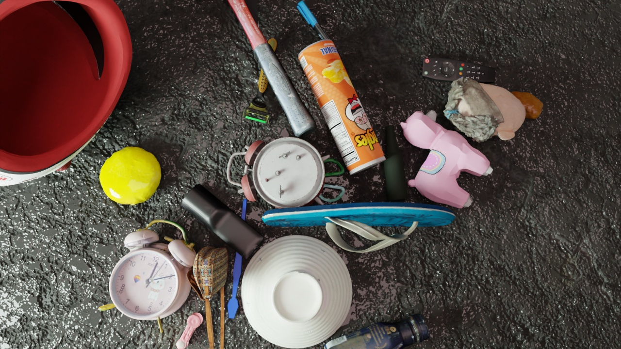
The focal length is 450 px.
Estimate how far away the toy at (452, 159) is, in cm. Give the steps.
Edge pixels: (414, 112), (487, 175)
Real size across the view ≈ 15.4 cm
Apparent size = √((487 − 414)² + (175 − 112)²) = 96 px
Distance from the camera = focal length × real size ÷ apparent size = 450 × 15.4 ÷ 96 = 72.2 cm
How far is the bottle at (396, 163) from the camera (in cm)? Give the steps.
Edge pixels: (389, 125), (397, 201)
Real size across the view ≈ 12.4 cm
Apparent size = √((397 − 389)² + (201 − 125)²) = 76 px
Distance from the camera = focal length × real size ÷ apparent size = 450 × 12.4 ÷ 76 = 73.4 cm
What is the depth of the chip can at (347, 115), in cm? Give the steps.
Edge pixels: (312, 43), (368, 168)
Real size across the view ≈ 22.0 cm
Apparent size = √((368 − 312)² + (168 − 43)²) = 137 px
Distance from the camera = focal length × real size ÷ apparent size = 450 × 22.0 ÷ 137 = 72.3 cm
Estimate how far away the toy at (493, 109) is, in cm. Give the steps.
Edge pixels: (449, 91), (539, 115)
Real size across the view ≈ 15.2 cm
Apparent size = √((539 − 449)² + (115 − 91)²) = 93 px
Distance from the camera = focal length × real size ÷ apparent size = 450 × 15.2 ÷ 93 = 73.5 cm
